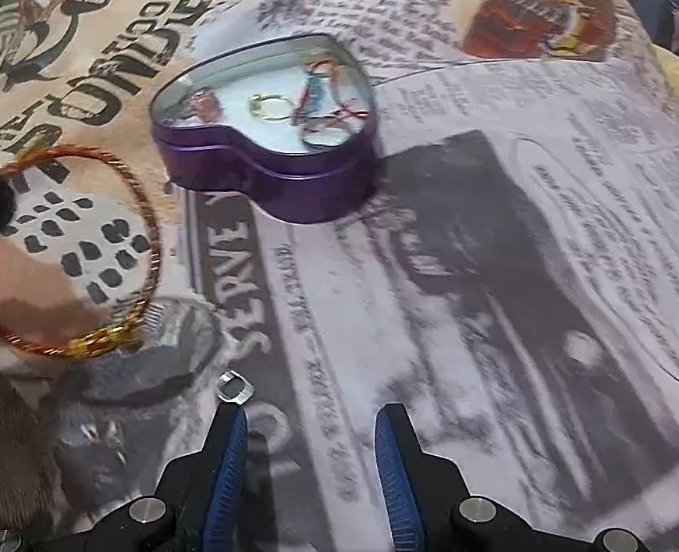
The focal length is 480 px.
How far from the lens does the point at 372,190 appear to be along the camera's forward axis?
7.86 inches

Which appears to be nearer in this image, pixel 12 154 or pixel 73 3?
pixel 12 154

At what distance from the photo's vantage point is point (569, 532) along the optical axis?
0.347 ft

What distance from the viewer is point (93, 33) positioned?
10.57 inches

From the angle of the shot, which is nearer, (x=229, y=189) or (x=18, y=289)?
(x=18, y=289)

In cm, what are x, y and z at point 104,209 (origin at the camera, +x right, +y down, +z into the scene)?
(-10.1, -3.0, 19.1)

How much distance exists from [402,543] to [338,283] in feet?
0.321

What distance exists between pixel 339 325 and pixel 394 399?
3.1 centimetres

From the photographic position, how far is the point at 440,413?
0.435 feet

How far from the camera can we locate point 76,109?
8.15 inches

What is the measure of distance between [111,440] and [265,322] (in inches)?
2.47

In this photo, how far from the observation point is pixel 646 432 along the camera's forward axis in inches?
4.76

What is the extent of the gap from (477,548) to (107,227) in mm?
180

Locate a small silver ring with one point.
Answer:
[236,388]

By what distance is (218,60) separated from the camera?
0.707 feet

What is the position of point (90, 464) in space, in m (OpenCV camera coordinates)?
(-0.073, 0.056, 0.122)

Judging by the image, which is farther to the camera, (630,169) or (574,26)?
(574,26)

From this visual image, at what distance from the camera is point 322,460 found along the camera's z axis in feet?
0.417
